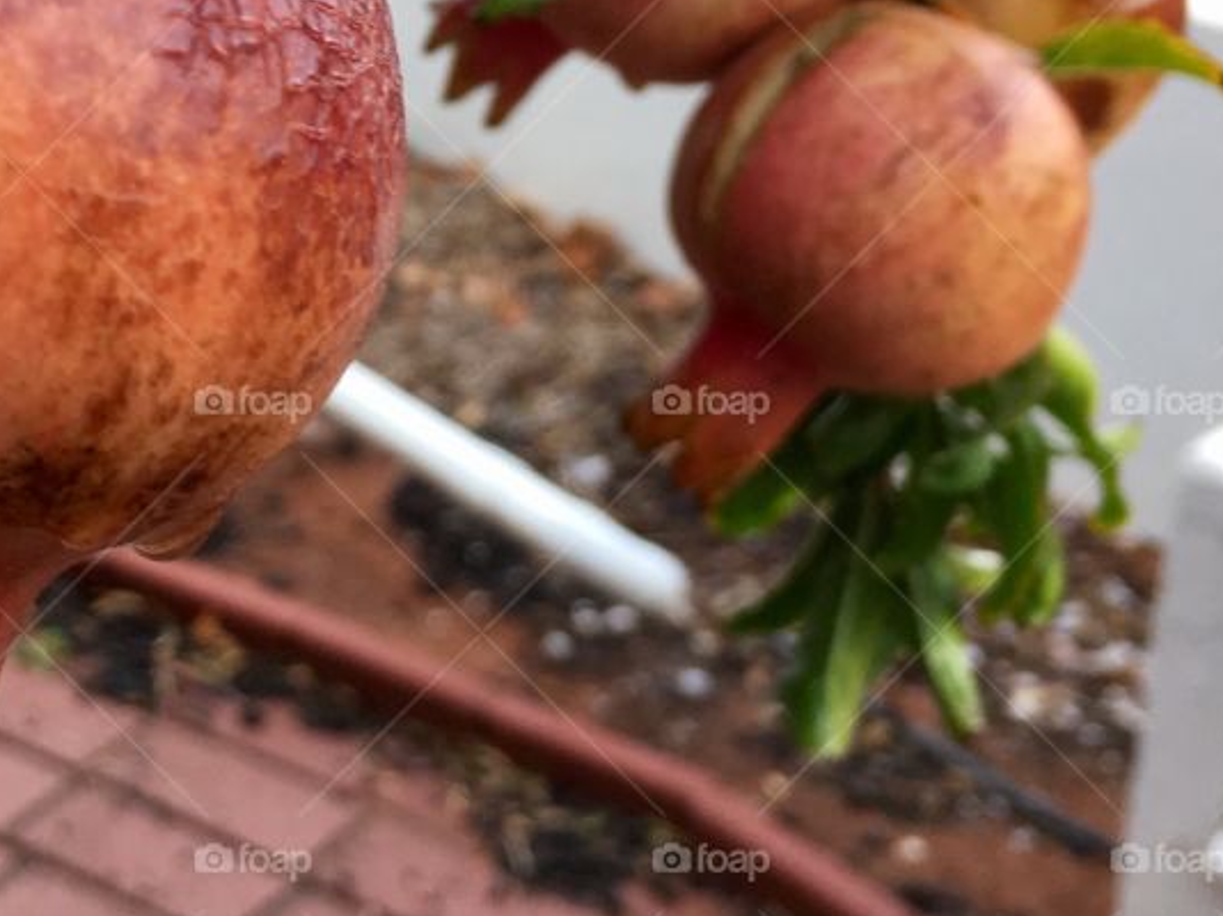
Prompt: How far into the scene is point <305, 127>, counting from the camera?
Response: about 3.8ft

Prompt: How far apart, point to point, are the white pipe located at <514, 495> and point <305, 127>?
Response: about 5.5ft

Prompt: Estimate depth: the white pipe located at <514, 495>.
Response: about 9.2ft

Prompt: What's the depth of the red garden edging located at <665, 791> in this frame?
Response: about 8.5ft

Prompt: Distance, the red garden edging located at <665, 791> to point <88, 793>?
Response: about 1.2ft

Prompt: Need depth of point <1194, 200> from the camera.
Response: about 9.1ft

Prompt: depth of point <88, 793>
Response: about 8.5ft

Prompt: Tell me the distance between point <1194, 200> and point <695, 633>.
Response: about 1.4ft

